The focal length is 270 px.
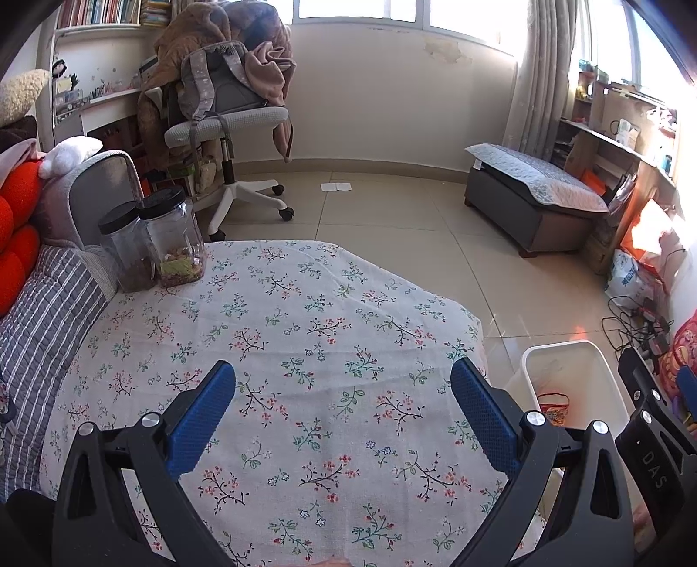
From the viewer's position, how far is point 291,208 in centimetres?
113.0

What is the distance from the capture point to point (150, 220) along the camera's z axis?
0.337m

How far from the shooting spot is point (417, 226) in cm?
113.0

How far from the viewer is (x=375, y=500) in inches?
7.75

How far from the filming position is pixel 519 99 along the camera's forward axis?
1.008m

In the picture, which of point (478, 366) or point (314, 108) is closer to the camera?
point (478, 366)

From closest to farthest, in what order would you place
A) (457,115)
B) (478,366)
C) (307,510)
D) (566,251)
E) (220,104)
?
(307,510)
(478,366)
(220,104)
(566,251)
(457,115)

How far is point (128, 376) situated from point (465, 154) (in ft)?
6.475

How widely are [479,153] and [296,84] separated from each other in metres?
1.149

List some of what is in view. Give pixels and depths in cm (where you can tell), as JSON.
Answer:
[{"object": "floral-clothed bench", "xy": [305, 314], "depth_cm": 38.2}, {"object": "red packet", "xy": [554, 408], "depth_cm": 33.9}, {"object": "white bin", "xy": [571, 384]}]

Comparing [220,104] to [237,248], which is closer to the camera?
[237,248]

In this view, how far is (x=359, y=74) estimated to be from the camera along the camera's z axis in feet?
4.062

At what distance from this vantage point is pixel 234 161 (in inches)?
64.19

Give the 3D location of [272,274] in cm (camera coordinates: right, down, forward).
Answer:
(-12.1, -2.6, 44.9)

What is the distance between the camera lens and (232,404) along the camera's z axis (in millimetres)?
274

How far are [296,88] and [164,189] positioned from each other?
1414mm

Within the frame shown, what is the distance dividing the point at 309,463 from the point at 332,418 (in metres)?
0.057

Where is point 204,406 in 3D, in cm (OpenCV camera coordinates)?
(-4.9, 4.2, 8.0)
